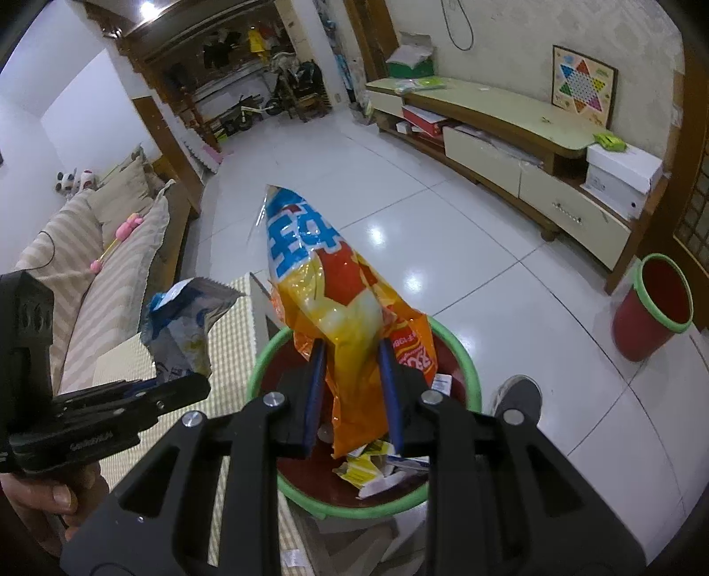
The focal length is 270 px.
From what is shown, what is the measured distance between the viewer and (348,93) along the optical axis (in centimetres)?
262.8

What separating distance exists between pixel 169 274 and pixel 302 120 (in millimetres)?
2536

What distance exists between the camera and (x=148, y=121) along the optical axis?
140.0 cm

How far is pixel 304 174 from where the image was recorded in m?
1.729

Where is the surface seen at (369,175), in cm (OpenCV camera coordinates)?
(9.2, -58.0, 147.1)

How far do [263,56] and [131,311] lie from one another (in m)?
4.297

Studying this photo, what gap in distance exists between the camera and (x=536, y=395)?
0.505 metres

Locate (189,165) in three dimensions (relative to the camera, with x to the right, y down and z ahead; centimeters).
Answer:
(-154.7, -106.1, 208.7)

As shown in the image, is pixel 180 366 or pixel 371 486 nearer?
pixel 180 366

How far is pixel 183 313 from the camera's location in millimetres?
126

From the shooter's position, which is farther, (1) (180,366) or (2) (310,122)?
(2) (310,122)

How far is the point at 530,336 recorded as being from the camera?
0.663 metres

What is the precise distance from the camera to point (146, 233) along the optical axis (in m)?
1.062

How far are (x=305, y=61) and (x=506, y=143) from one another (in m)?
2.729

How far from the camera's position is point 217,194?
2059 millimetres

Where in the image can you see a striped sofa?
(89,266)

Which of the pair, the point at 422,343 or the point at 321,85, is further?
the point at 321,85

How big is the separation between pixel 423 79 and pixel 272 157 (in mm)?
1502

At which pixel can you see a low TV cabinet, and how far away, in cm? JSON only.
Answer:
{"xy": [501, 133], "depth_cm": 80.8}
